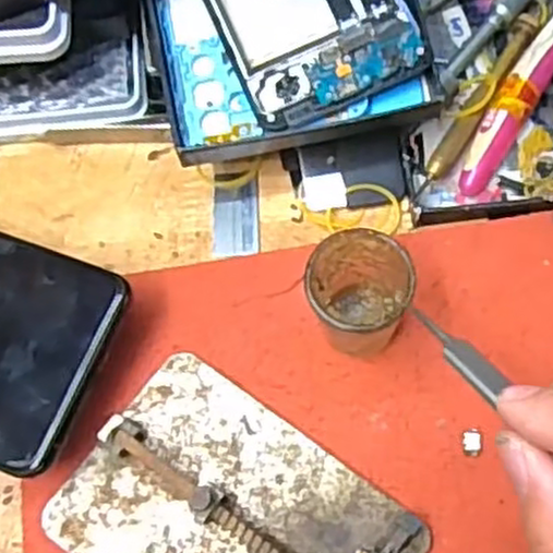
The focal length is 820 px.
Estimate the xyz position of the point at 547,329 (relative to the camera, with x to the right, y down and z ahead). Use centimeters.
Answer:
(10.5, 2.1, 30.8)

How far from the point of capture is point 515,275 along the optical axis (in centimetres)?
31.8

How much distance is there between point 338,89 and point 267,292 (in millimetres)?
83

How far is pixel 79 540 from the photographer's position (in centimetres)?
29.3

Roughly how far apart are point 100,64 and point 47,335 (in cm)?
12.6

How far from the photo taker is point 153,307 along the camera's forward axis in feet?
1.070

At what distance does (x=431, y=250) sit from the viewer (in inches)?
12.78

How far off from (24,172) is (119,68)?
6.0 cm

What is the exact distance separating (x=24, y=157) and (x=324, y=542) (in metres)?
0.203

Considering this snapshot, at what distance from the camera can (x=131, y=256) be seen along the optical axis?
1.112ft

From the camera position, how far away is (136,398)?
0.310m

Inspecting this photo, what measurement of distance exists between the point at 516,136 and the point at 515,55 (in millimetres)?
36

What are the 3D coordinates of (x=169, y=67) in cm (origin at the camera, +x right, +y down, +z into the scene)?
(-4.1, -8.2, 32.6)

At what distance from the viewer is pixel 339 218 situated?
13.30 inches

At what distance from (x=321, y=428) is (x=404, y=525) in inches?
1.90

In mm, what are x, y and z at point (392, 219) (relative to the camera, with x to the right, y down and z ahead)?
(48, -24, 337)

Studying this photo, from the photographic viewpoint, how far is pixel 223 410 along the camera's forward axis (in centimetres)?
30.5

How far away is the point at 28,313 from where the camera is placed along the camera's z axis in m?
0.297
